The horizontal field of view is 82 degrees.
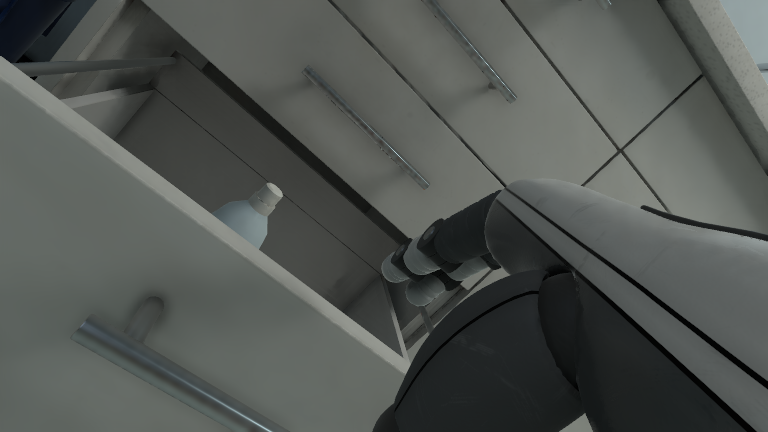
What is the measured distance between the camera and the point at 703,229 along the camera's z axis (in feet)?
0.244

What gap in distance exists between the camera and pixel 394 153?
530 mm

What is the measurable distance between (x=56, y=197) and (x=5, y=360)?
0.095 m

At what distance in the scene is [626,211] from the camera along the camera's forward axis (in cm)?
9.0

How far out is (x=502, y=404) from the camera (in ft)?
0.262

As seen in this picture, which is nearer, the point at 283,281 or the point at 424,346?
the point at 424,346

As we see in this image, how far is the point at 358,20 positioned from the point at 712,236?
0.508 m

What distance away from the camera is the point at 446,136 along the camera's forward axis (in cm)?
57.7

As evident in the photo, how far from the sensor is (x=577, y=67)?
570mm

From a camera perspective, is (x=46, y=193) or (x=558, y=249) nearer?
(x=558, y=249)

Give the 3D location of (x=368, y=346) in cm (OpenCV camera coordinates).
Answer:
(-0.9, 7.4, 25.3)

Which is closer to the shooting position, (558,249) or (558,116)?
(558,249)

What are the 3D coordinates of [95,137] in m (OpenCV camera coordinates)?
(-0.130, -0.035, 0.201)

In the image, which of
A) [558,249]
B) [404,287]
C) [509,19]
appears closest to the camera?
[558,249]

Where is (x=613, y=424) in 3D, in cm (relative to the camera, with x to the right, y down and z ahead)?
(3.3, 3.0, 6.4)

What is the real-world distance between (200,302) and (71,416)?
99 millimetres

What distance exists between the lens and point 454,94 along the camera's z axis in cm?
55.9

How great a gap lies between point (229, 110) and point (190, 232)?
20.52 inches

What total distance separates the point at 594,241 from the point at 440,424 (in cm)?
4.5

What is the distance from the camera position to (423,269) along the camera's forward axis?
18.3 cm

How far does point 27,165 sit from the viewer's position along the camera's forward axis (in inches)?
7.65

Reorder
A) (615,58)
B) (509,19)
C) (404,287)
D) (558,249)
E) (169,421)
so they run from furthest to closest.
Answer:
(404,287) → (615,58) → (509,19) → (169,421) → (558,249)

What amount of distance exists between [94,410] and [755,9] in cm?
160.9
